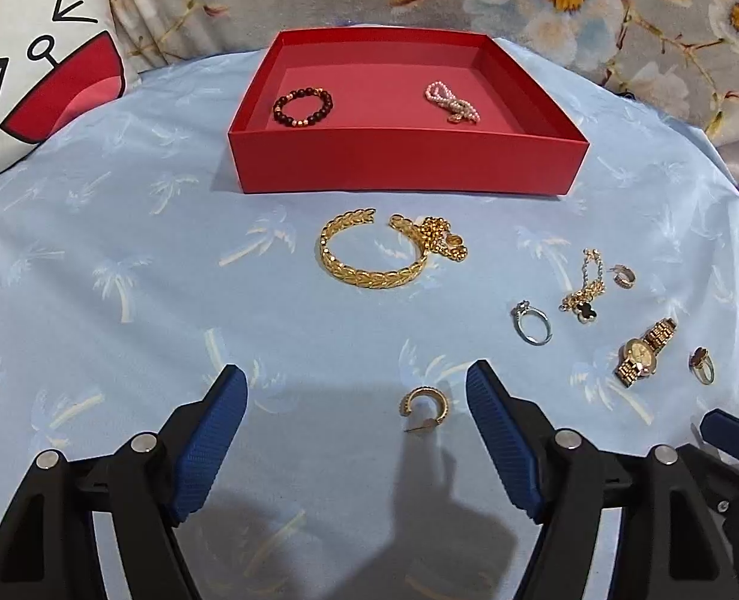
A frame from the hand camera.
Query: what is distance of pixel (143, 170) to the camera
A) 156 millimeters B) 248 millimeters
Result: B) 248 millimeters
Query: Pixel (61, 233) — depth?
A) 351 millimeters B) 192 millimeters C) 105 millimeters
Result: B) 192 millimeters
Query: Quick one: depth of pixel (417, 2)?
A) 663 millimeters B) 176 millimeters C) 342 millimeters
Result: C) 342 millimeters
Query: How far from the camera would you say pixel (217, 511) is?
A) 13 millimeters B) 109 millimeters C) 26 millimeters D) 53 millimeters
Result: B) 109 millimeters
